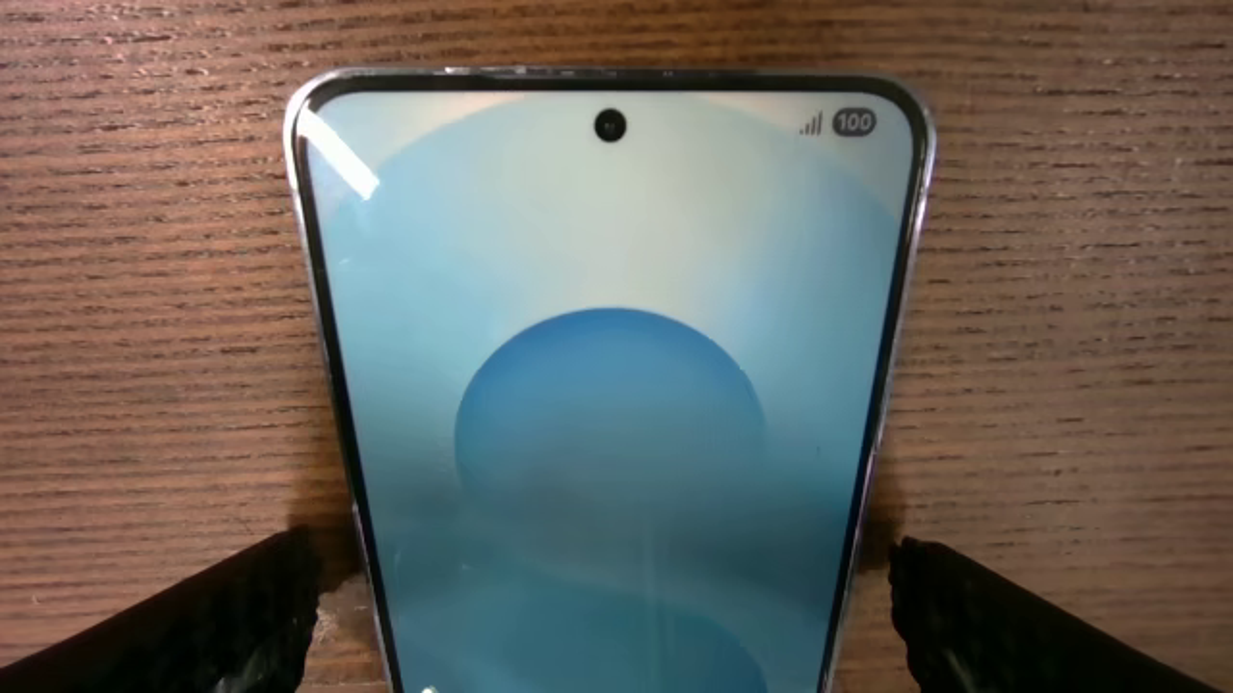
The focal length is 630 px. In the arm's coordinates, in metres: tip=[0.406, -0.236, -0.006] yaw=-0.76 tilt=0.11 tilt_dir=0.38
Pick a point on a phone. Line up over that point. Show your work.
Phone: at (609, 241)
Going straight down, the gripper lands at: (611, 569)
Error right in the image ≈ -0.001 m
Error up in the image ≈ 0.050 m
Image right, in the arm's axes = (cos(yaw), sin(yaw)) = (cos(-0.76), sin(-0.76)) = (0.725, -0.689)
Image up, in the arm's axes = (-sin(yaw), cos(yaw)) = (0.689, 0.725)
Move = error right × image right + error up × image up = -0.001 × (0.725, -0.689) + 0.050 × (0.689, 0.725) = (0.034, 0.037) m
Target = tip + move = (0.406, -0.236) + (0.034, 0.037) = (0.440, -0.199) m
Distance to move = √(0.034² + 0.037²) = 0.050 m
Lined up to begin with (within 0.02 m)? 0.050 ≥ 0.02, so no
